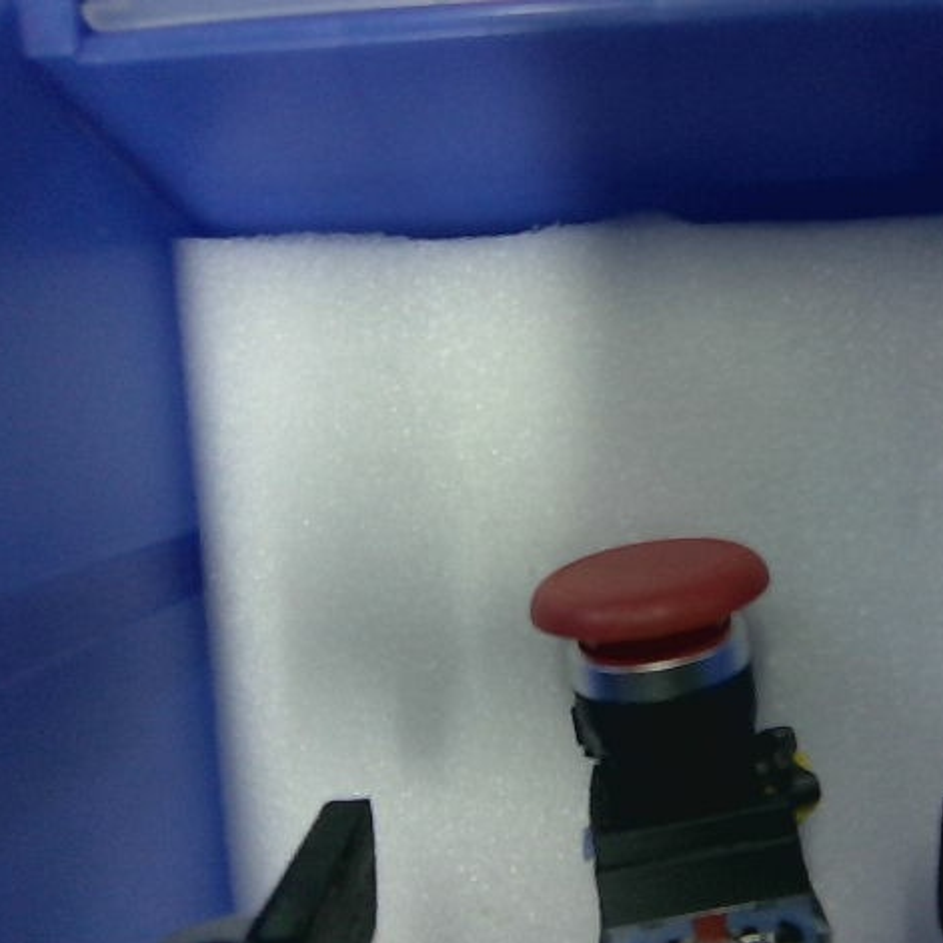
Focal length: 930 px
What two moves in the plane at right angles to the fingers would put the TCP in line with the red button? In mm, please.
Left: 3 mm, up: 42 mm.
